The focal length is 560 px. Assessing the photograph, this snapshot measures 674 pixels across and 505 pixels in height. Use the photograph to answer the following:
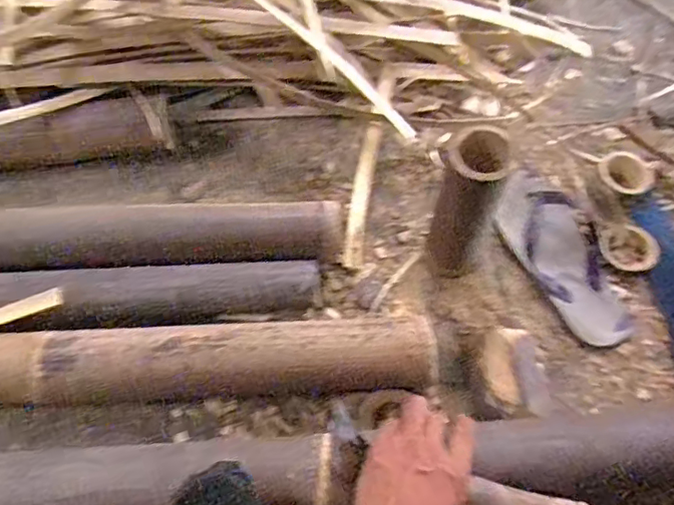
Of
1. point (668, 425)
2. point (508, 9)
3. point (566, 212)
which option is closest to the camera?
point (668, 425)

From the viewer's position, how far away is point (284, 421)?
2.091ft

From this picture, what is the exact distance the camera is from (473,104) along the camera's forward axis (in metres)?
0.840

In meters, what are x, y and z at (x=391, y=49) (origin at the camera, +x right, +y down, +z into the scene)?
(0.076, -0.282, 0.783)

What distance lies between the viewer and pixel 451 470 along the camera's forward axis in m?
0.476

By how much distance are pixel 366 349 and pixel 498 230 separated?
0.247m

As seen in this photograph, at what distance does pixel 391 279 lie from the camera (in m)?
0.715

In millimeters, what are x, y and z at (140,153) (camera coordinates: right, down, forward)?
(-268, -135, 771)

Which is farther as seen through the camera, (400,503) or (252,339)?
(252,339)

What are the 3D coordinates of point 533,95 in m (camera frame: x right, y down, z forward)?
(0.306, -0.245, 0.880)

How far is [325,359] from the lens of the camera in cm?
61.8

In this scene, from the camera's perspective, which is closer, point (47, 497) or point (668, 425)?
point (47, 497)

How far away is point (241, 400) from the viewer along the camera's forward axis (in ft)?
2.086

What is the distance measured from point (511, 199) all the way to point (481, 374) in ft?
0.756

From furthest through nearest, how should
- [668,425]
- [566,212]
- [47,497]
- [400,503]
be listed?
[566,212], [668,425], [47,497], [400,503]

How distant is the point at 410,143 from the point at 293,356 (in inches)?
14.13

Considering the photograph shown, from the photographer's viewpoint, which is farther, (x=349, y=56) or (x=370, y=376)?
(x=349, y=56)

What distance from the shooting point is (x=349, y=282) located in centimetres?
71.5

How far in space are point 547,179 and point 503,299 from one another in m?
0.209

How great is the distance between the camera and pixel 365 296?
704mm

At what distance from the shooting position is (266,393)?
0.634 meters

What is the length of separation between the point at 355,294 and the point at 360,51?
349 millimetres

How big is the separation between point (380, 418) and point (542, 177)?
41.7 centimetres
